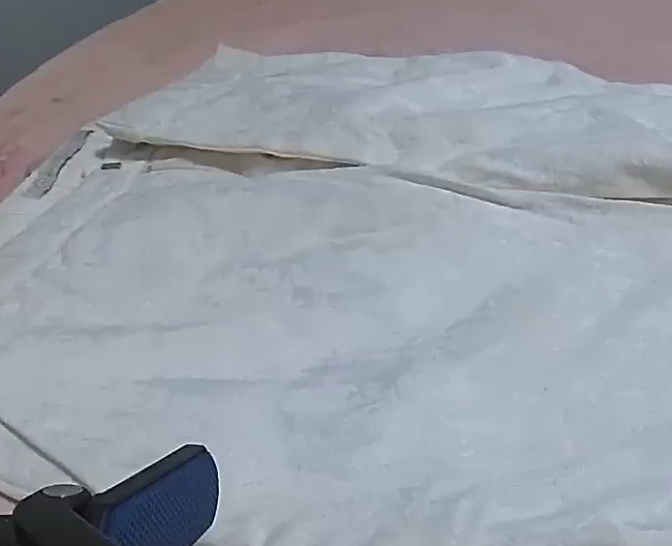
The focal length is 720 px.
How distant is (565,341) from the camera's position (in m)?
0.252

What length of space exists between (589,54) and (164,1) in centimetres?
45.8

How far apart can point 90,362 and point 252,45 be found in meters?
0.393

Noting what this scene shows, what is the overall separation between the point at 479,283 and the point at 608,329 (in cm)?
5.5

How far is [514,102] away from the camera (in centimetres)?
40.3

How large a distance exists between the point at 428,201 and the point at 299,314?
0.087 m

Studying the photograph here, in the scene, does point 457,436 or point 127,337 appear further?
point 127,337

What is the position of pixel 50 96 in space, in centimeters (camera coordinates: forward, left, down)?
(52.4, 22.8, -13.6)

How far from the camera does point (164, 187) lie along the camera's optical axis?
1.193ft

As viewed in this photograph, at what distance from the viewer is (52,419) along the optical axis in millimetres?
240

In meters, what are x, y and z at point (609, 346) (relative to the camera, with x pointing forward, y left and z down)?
(0.247, -0.099, 0.027)

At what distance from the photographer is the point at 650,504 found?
0.631ft

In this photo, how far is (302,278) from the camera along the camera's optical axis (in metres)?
0.294

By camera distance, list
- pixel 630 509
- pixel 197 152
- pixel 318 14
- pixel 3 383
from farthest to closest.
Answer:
pixel 318 14, pixel 197 152, pixel 3 383, pixel 630 509

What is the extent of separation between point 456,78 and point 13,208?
27.3 cm

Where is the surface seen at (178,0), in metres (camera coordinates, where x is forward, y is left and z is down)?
(0.738, 0.180, -0.294)

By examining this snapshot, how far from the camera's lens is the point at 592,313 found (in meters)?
0.262

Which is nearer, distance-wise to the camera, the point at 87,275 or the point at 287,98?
the point at 87,275

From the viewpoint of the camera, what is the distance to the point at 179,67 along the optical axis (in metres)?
0.555

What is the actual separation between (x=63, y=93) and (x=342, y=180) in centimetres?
30.4

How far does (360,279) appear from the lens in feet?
0.950

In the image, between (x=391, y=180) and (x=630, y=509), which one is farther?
(x=391, y=180)

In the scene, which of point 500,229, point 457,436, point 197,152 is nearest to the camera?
point 457,436
